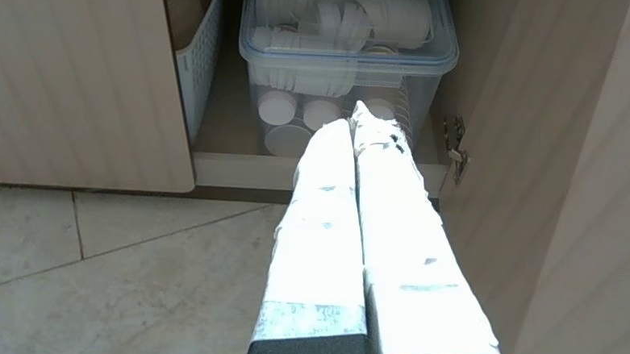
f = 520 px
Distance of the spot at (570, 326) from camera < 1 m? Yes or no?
Yes.

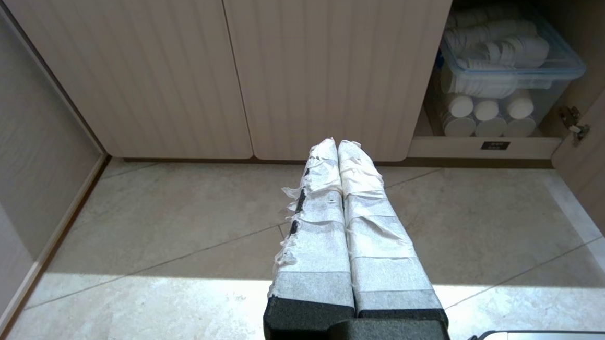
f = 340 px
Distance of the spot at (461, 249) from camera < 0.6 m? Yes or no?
No.

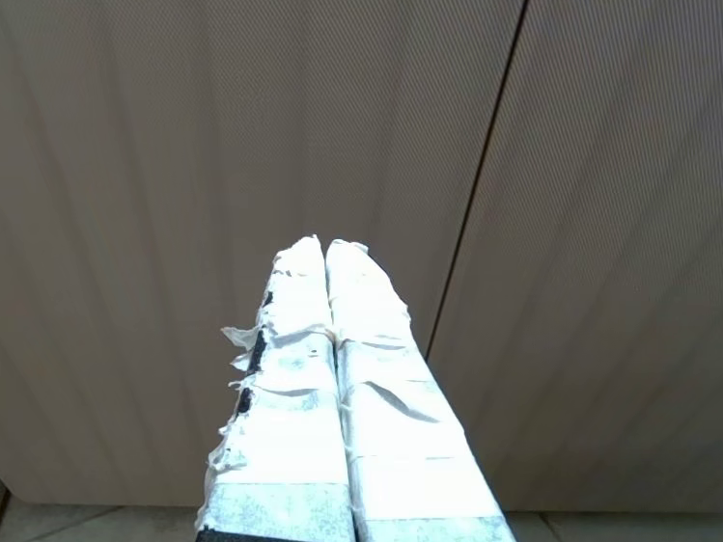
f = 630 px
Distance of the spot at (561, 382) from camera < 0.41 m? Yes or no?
No.

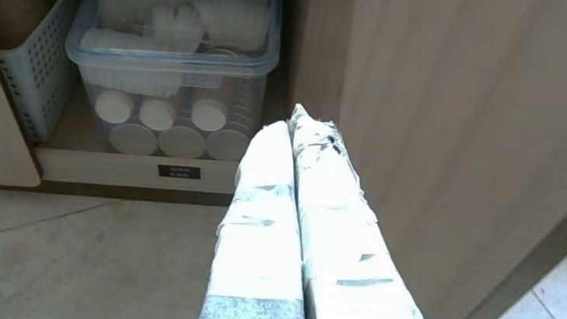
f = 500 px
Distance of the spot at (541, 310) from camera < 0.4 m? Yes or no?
No.

